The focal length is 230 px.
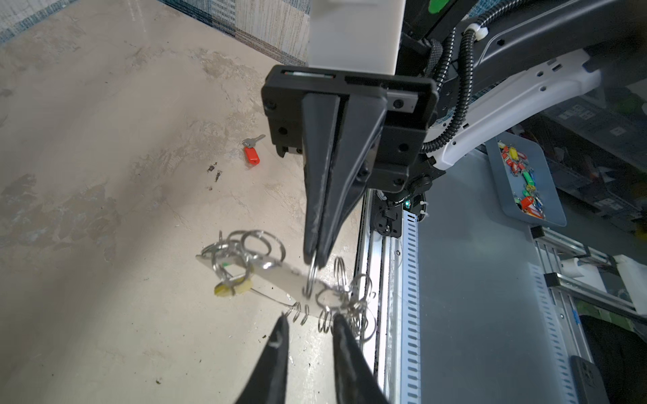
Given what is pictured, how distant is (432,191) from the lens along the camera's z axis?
0.584 m

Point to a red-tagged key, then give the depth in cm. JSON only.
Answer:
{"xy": [252, 150], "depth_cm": 45.7}

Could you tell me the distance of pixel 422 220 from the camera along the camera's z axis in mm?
533

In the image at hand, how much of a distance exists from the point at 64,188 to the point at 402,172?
1.505 ft

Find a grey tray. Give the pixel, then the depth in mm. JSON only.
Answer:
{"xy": [539, 154], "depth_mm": 747}

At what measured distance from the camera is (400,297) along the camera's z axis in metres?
0.431

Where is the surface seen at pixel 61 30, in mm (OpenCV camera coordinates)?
(-485, -302, 441)

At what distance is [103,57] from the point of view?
44.4 centimetres

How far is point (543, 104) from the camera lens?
294mm

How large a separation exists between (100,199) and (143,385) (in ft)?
0.811

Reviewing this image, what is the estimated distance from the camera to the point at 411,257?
479mm

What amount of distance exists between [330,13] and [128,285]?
38.1 cm

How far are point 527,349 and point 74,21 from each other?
1.128m

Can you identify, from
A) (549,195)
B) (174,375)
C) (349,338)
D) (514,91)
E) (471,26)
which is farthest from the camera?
(549,195)

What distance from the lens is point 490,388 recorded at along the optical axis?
1.357 ft

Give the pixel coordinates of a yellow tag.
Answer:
(233, 289)

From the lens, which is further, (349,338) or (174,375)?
(174,375)

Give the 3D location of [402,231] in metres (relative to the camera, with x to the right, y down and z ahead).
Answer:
(0.203, 0.076, 0.499)

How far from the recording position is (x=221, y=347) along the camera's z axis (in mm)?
314

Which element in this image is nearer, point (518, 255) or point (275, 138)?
point (275, 138)
